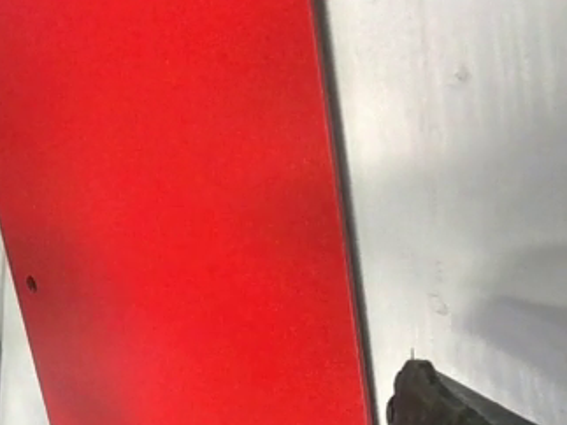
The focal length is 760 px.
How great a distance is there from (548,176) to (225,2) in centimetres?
9.8

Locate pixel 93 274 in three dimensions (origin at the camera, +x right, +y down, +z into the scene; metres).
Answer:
(-0.084, 0.027, 0.326)

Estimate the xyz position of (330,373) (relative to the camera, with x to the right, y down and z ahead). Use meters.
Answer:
(0.012, 0.043, 0.203)

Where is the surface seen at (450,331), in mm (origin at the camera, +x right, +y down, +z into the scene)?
(35, 26, 168)

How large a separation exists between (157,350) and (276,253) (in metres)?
0.105

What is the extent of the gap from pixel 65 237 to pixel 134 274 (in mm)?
69

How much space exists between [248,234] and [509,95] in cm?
9.5

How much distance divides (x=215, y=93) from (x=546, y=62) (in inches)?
3.99

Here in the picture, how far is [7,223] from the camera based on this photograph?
0.403m

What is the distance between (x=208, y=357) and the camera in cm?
25.9

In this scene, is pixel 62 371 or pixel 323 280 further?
pixel 62 371

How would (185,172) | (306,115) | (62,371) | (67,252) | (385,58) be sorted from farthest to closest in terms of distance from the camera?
(62,371) → (67,252) → (185,172) → (306,115) → (385,58)

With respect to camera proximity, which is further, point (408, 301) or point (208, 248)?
point (208, 248)

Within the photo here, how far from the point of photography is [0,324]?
1.658 ft

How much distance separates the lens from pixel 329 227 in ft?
0.617

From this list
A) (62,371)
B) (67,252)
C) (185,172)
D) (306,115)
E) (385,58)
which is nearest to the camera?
(385,58)

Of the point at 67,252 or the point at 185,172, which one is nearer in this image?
the point at 185,172

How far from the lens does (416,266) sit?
0.563 ft

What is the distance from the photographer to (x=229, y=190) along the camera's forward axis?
0.221m

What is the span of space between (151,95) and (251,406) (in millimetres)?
105

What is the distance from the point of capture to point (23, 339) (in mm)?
463

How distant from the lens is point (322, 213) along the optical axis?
18.9 centimetres

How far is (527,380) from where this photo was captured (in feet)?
0.507
